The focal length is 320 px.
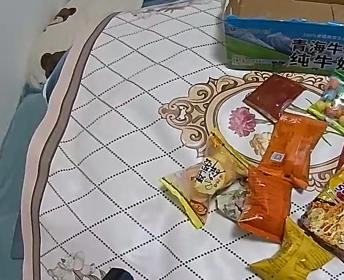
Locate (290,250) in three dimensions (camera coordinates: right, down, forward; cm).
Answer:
(11.6, 11.1, 28.9)

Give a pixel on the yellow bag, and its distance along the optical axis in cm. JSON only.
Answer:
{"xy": [293, 259], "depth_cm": 28.8}

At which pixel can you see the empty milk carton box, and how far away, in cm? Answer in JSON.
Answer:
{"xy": [323, 25], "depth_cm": 35.0}

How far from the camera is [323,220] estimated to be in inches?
12.23

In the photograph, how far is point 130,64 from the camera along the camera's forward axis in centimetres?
49.5

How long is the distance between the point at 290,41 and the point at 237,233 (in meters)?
0.254

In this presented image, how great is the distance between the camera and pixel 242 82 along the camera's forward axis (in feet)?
1.434

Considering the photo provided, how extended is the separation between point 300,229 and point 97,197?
0.822ft

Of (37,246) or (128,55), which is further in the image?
(128,55)

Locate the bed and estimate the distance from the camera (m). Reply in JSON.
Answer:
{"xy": [98, 116], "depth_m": 0.462}

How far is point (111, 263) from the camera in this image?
360mm

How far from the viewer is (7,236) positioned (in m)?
0.769

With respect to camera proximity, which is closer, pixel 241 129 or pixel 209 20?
pixel 241 129

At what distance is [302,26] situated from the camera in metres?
0.362

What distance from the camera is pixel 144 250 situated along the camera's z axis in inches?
14.04

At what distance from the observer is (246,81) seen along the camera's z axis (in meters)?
0.437

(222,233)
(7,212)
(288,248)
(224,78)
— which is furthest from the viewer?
(7,212)

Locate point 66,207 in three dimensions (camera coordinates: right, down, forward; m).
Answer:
(-0.145, 0.084, 0.404)

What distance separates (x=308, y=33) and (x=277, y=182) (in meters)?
0.196

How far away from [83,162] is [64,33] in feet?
2.917
